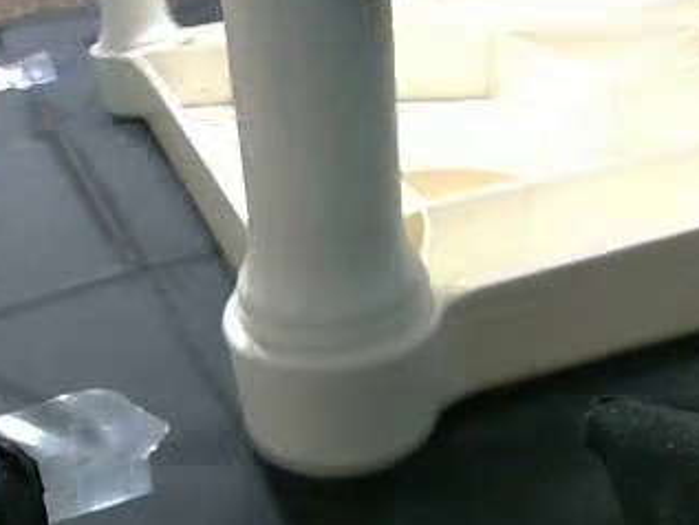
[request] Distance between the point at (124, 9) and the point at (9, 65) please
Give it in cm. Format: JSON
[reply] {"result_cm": 18.2}
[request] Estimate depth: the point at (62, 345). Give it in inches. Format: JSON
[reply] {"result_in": 11.9}
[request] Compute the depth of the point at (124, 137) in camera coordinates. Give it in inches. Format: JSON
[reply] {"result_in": 18.8}
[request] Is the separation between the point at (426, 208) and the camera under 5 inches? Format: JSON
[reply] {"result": false}
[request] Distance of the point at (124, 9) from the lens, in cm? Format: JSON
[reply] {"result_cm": 48.3}
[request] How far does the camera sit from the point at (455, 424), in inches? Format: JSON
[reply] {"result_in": 9.8}
